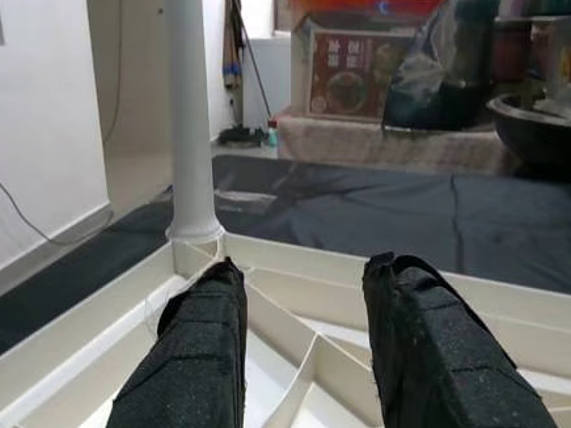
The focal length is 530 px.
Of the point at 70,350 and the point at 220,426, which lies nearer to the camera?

the point at 220,426

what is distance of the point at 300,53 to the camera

120.1 cm

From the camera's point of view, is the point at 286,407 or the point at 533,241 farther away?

the point at 533,241

